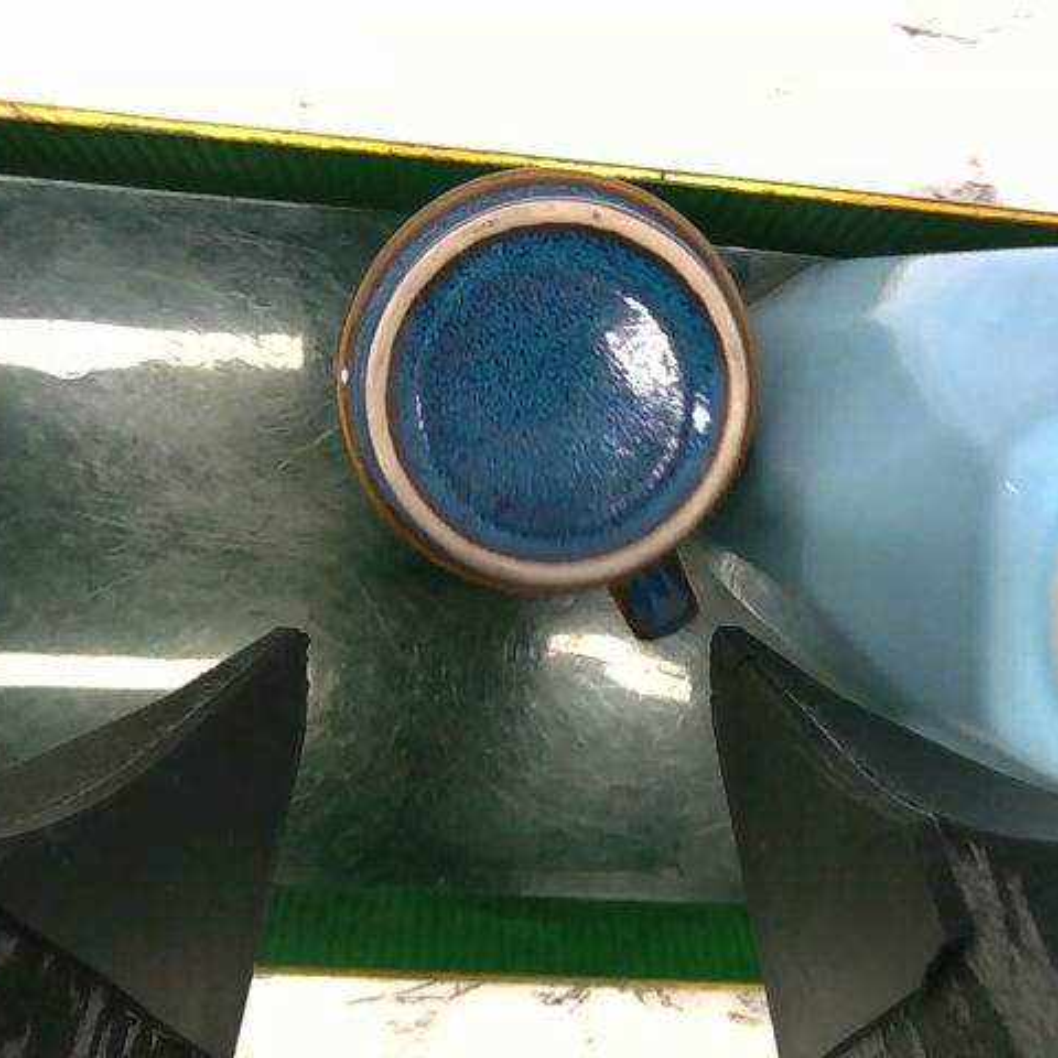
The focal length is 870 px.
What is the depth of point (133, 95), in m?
0.178
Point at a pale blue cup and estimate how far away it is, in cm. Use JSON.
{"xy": [979, 523], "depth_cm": 9.2}
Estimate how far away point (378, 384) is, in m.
0.111
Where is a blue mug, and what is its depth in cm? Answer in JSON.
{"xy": [547, 373], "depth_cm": 11.3}
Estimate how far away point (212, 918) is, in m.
0.105
